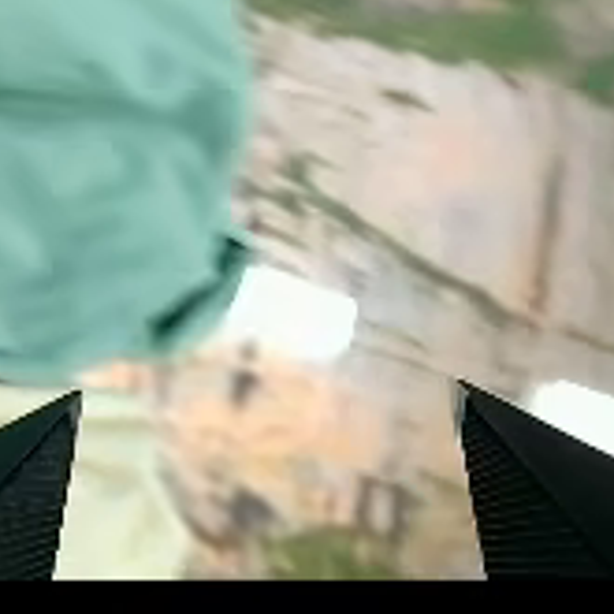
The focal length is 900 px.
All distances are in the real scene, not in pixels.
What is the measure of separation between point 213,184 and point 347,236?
0.254 feet

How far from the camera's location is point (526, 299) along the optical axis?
0.518 metres

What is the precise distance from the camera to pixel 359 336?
451 millimetres

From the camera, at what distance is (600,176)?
553 mm

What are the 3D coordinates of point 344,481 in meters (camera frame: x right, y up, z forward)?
(0.018, -0.086, 0.443)

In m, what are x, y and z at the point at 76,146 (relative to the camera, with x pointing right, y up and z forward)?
(-0.095, 0.066, 0.364)

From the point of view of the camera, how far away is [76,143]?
364mm

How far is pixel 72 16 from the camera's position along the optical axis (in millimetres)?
354

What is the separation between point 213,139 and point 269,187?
0.037m

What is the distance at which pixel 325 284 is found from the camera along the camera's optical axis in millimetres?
441

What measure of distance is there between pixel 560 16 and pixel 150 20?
0.275 metres

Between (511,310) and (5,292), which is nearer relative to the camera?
(5,292)

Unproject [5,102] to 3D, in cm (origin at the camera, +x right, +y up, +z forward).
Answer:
(-12.0, 8.2, 35.0)

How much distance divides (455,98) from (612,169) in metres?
0.129

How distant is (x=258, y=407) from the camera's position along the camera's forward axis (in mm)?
418

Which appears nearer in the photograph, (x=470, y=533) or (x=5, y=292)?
(x=5, y=292)

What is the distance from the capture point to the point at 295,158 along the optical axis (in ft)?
1.429

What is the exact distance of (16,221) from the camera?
1.149 feet

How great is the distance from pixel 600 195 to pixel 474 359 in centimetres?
14.4

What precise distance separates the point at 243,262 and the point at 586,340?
23.2cm
